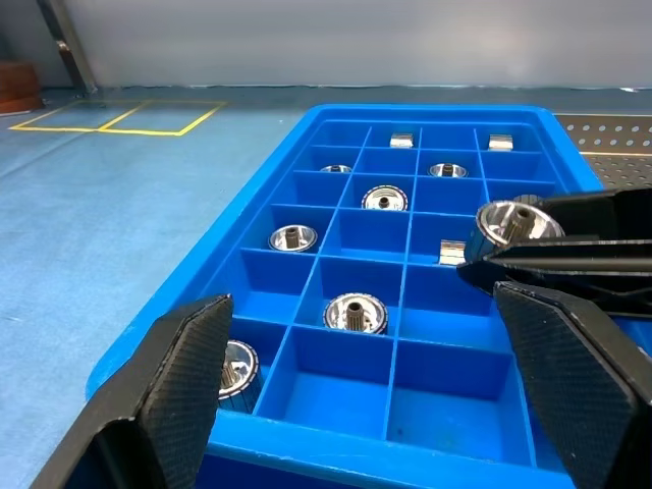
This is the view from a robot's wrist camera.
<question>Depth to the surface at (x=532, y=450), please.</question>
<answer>13.9 cm.</answer>
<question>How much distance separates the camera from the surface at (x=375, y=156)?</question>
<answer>32.7 cm.</answer>
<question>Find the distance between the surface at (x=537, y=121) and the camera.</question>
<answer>31.6 cm.</answer>
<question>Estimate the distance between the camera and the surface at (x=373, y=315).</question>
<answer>20.9 cm.</answer>
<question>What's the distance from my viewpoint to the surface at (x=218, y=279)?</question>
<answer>21.4 cm.</answer>
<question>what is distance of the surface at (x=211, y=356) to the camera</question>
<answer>8.8 cm.</answer>
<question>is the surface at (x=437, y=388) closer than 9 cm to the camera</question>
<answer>No.</answer>
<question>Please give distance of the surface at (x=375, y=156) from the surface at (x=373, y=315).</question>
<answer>16.2 cm.</answer>
